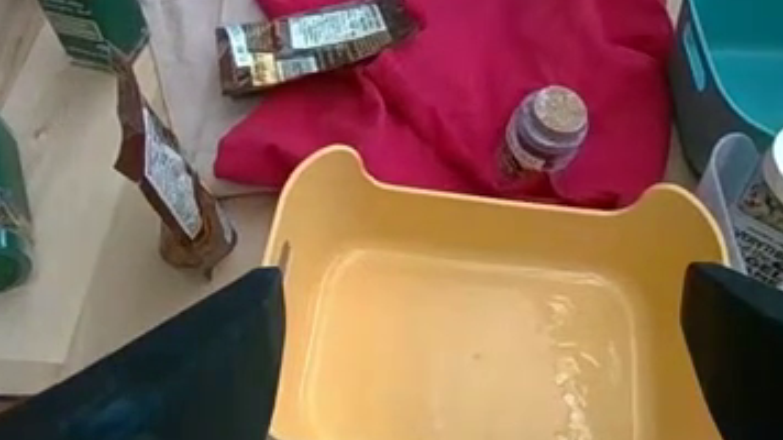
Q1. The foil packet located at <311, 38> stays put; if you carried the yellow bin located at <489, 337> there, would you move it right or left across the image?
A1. Left.

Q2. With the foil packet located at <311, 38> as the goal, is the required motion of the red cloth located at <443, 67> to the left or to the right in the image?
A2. Left.

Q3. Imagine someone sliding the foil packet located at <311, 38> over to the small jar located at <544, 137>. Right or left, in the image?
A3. Right.

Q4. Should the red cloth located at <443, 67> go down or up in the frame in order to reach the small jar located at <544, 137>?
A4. Down.

